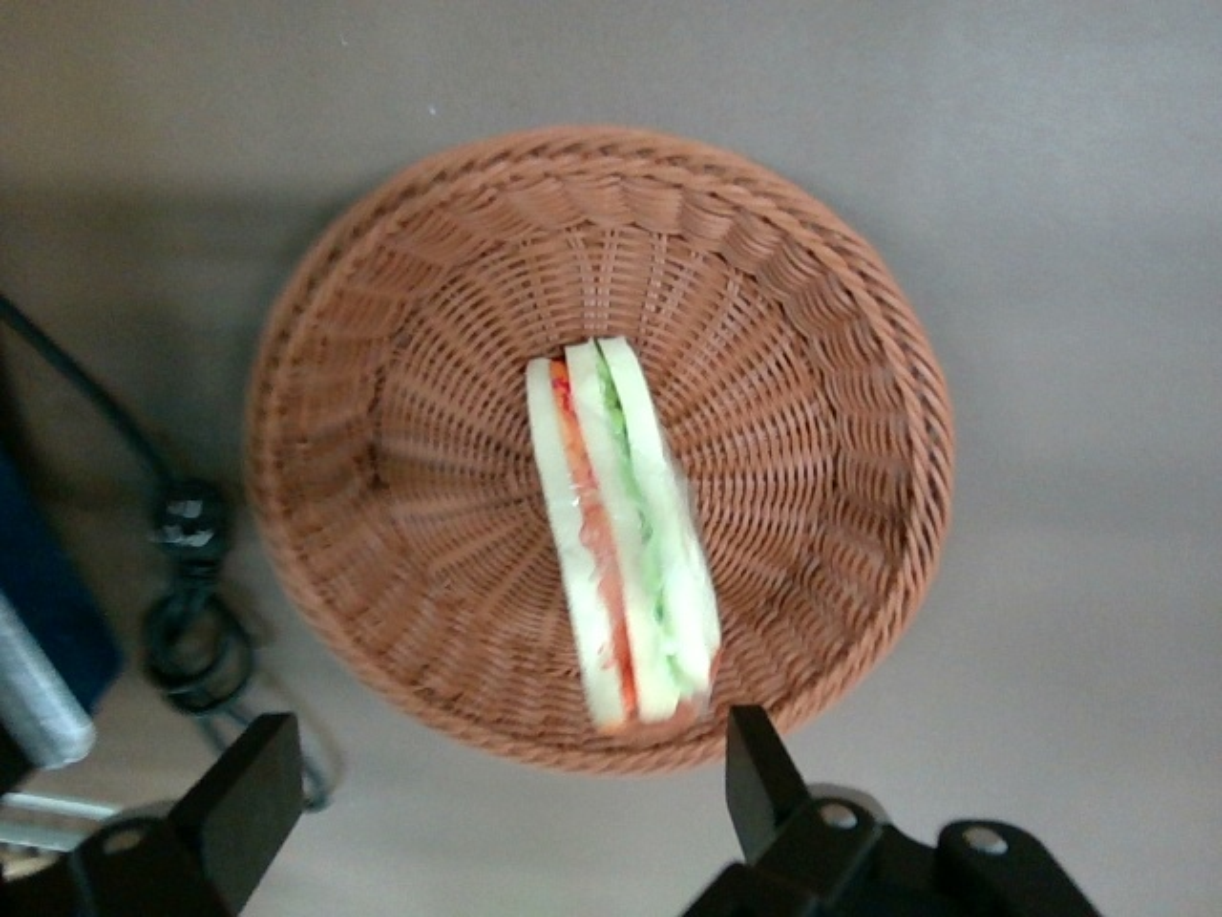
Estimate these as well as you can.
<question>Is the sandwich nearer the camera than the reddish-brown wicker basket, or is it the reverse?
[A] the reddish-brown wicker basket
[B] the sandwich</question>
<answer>[B]</answer>
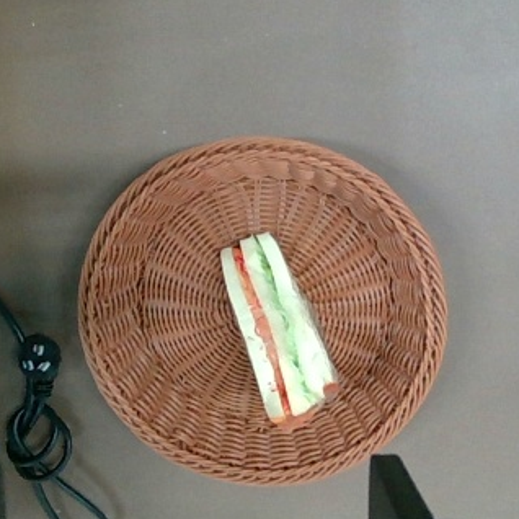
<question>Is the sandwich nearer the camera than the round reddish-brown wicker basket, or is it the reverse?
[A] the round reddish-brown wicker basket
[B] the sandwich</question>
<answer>[B]</answer>
